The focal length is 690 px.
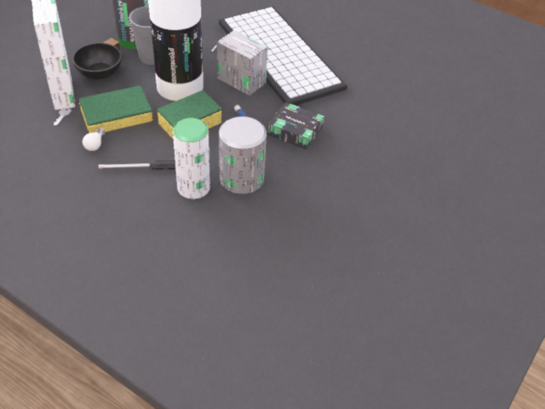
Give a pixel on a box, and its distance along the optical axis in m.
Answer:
[242, 62], 1.262 m

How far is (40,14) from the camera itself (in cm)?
113.6

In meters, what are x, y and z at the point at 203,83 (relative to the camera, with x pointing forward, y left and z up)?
(1.309, 0.132, 0.230)

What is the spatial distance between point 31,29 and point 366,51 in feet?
2.257

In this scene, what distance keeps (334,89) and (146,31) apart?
1.211ft

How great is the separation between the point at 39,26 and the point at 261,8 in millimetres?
541

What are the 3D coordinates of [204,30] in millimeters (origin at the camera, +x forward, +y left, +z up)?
(1441, 141, 364)

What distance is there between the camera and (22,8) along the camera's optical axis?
146.1 centimetres

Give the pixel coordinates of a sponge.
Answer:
(190, 109)

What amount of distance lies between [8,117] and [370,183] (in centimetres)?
65.3

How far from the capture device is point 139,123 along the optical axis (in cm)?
123.2

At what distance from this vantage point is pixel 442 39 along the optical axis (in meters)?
1.460

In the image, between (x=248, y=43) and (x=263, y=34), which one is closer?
(x=248, y=43)

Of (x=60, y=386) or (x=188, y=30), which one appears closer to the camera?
(x=188, y=30)

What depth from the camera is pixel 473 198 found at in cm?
115.2

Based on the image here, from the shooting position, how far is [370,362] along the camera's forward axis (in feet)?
3.075

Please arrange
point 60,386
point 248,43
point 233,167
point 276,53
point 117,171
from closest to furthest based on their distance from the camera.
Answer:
point 233,167
point 117,171
point 248,43
point 276,53
point 60,386

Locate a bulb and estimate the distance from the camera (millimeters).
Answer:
(93, 140), 1164 millimeters

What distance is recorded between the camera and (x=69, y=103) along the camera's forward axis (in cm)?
124.8

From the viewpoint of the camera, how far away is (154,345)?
939mm
